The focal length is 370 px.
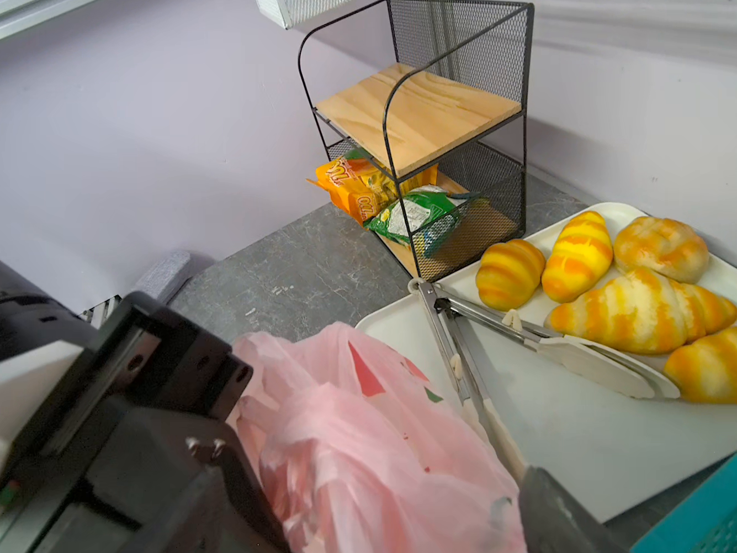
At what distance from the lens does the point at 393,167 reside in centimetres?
36.7

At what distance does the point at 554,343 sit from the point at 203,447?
1.045ft

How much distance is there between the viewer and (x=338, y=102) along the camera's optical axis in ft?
1.828

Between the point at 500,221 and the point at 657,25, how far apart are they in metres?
0.233

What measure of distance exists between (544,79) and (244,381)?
0.560 m

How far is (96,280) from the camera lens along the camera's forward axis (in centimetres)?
66.4

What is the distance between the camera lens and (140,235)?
2.121 ft

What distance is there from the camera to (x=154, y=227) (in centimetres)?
64.7

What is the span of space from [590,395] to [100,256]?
744 millimetres

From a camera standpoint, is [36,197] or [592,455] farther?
[36,197]

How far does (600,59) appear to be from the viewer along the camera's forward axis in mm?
440

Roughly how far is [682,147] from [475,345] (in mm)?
296

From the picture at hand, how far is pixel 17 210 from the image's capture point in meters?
0.562

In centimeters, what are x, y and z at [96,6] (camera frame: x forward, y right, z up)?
(47.9, -35.0, 32.5)

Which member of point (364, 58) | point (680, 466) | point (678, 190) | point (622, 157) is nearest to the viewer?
point (680, 466)

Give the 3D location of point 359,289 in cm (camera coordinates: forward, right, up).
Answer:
(52.3, -1.2, -1.7)

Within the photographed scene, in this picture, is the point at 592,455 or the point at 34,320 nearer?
the point at 34,320

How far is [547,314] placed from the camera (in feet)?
1.316

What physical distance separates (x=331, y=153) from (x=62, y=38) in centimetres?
38.5

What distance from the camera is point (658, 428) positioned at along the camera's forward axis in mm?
303

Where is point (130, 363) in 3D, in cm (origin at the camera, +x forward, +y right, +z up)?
(12.9, -8.3, -2.8)

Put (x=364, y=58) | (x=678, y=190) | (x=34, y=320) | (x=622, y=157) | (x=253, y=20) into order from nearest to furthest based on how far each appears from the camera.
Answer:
1. (x=34, y=320)
2. (x=678, y=190)
3. (x=622, y=157)
4. (x=253, y=20)
5. (x=364, y=58)

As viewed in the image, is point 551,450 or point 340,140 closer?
point 551,450
